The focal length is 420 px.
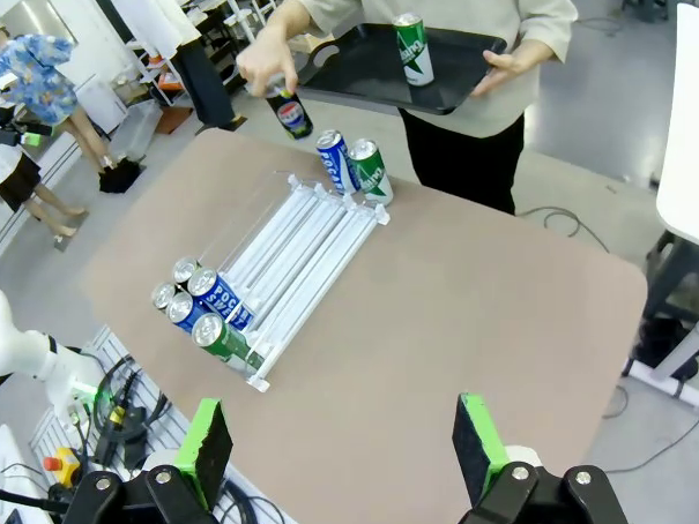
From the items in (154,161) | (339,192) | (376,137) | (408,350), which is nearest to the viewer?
(408,350)

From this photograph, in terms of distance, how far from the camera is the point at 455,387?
560 mm

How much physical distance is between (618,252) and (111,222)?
3059mm

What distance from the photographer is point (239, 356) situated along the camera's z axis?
603 millimetres

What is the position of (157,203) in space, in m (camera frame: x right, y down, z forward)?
(-0.512, -0.158, 1.038)

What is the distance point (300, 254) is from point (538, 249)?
41.7 cm

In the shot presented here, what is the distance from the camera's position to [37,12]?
2.597 meters

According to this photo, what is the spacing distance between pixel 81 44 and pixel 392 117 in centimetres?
320.9

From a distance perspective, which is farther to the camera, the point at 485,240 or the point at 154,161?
the point at 154,161

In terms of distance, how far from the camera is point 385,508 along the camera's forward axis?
495mm

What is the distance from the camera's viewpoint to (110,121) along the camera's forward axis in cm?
329.1

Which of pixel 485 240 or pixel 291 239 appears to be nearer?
pixel 485 240

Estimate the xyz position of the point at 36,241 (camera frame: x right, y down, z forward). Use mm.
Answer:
(-2811, -202, 3034)

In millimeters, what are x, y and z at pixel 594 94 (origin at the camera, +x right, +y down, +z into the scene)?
(1402, -975, 1994)

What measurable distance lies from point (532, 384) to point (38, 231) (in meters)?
4.079

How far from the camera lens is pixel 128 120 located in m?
3.172

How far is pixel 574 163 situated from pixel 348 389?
5.677 ft

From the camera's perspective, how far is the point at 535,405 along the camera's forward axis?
1.668 ft

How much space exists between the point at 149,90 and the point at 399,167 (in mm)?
2765

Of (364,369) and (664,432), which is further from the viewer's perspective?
(664,432)

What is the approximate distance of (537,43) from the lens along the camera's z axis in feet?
1.973

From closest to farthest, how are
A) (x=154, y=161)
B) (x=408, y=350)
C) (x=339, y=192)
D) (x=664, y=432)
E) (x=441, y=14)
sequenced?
(x=408, y=350) → (x=441, y=14) → (x=339, y=192) → (x=664, y=432) → (x=154, y=161)

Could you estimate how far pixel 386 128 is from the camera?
2.253 meters
